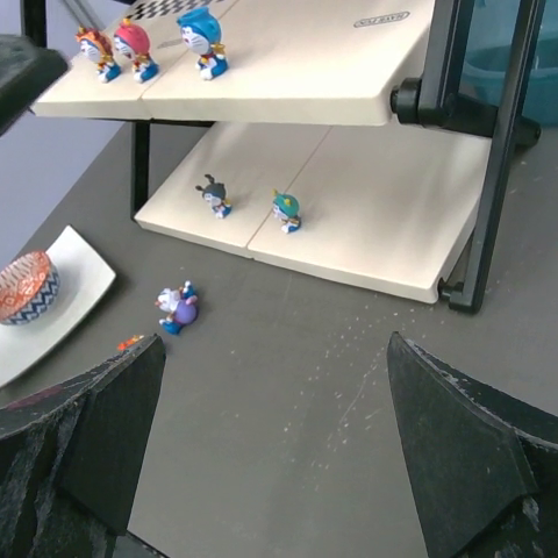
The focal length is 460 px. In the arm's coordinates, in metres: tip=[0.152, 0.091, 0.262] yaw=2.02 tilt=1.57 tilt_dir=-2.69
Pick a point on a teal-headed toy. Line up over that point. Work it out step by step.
Teal-headed toy: pixel (284, 204)
Where the gripper would land: (415, 520)
Offset right in the image ≈ -0.071 m
Offset up in the image ≈ 0.302 m
Image right, in the arm's axes = (cos(yaw), sin(yaw)) = (cos(2.02), sin(2.02)) = (-0.434, 0.901)
Image up, in the arm's axes = (-sin(yaw), cos(yaw)) = (-0.901, -0.434)
Move = offset right × image right + offset up × image up = -0.071 × (-0.434, 0.901) + 0.302 × (-0.901, -0.434) = (-0.241, -0.195) m
Target = tip + move = (0.152, 0.091) + (-0.241, -0.195) = (-0.089, -0.104) m
Distance to move = √((-0.241)² + (-0.195)²) = 0.310 m
Lined up before moving (within 0.02 m)? 0.310 ≥ 0.02, so no
